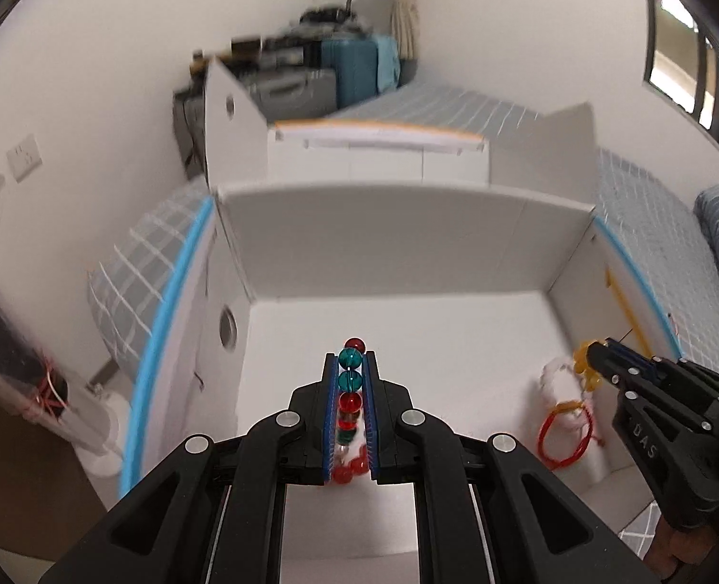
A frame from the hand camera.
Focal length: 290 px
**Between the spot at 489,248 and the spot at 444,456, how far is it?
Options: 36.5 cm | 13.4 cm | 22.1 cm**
22.1 cm

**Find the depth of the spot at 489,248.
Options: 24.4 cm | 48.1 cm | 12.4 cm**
24.4 cm

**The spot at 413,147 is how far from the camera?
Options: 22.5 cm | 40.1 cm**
40.1 cm

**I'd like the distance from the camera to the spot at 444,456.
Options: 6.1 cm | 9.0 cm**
6.1 cm

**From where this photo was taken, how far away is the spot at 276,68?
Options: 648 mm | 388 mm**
648 mm

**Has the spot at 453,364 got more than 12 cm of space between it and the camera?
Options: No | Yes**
Yes

